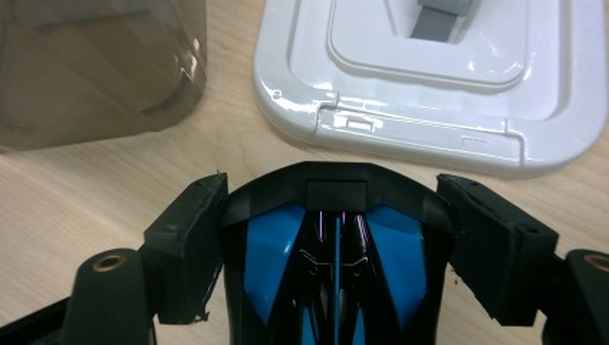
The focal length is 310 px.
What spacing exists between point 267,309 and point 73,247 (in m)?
0.121

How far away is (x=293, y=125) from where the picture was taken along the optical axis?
0.147 m

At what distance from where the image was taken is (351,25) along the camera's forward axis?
16.1 centimetres

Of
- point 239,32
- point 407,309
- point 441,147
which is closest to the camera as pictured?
point 407,309

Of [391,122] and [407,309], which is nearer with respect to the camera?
[407,309]

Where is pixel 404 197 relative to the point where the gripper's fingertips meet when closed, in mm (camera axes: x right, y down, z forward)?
(15, 0, -37)

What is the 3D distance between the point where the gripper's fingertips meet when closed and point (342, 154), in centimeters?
4.5

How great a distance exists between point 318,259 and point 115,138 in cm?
13.5

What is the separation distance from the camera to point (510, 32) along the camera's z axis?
15.7 centimetres

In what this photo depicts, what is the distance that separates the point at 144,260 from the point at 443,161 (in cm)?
13.1

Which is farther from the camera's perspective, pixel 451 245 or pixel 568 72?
pixel 568 72

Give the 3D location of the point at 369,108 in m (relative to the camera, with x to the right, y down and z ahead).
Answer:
(0.031, -0.030, 0.147)

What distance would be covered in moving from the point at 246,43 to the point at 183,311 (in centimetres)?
14.7

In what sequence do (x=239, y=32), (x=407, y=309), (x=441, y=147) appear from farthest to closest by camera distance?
(x=239, y=32)
(x=441, y=147)
(x=407, y=309)

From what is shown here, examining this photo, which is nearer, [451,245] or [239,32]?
[451,245]

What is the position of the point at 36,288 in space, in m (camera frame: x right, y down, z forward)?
(-0.122, 0.053, 0.141)

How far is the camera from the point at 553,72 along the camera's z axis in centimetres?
15.3

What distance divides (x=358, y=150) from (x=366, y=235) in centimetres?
7.8

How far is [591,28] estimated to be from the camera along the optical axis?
6.13 inches

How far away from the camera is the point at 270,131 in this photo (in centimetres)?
15.8

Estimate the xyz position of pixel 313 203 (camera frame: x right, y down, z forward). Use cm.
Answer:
(0.2, 0.8, 7.7)

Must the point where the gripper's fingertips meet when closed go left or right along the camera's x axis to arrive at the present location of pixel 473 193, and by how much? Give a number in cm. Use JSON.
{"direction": "right", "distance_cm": 3.4}

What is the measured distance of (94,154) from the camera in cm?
15.8

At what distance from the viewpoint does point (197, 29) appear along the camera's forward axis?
0.166 meters

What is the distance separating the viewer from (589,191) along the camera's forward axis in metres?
0.143

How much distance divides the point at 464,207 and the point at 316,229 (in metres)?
0.038

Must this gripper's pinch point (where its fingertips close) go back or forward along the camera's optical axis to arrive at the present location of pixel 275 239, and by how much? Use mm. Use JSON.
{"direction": "back", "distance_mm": 34}
